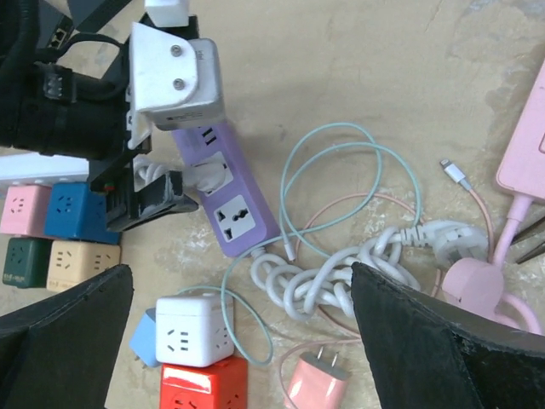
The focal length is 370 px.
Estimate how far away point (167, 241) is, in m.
0.409
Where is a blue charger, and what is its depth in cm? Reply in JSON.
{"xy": [76, 221], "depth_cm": 38.3}
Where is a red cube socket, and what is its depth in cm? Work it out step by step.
Position in the image: (196, 388)
Edge pixels: (161, 382), (247, 382)
Span in pixels = 247 - 161 = 86 px
Real span ≈ 7.7 cm
Distance from the camera = focal length * real span / span in pixels = 370 * 7.7 / 86 = 33.1 cm
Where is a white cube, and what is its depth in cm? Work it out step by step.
Position in the image: (193, 342)
Edge pixels: (191, 295), (196, 367)
Span in pixels = sqrt((196 - 191)^2 + (367 - 295)^2) = 72 px
Real span ≈ 5.9 cm
Distance from the camera = focal length * real span / span in pixels = 370 * 5.9 / 72 = 30.3 cm
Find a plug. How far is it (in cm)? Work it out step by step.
Position in the image: (318, 383)
Edge pixels: (294, 374), (344, 391)
Span in pixels = sqrt((344 - 294)^2 + (391 - 374)^2) = 53 px
Real span ≈ 4.1 cm
Distance from the camera = focal length * real span / span in pixels = 370 * 4.1 / 53 = 28.6 cm
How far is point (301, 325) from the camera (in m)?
0.332
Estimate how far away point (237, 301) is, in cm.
36.4
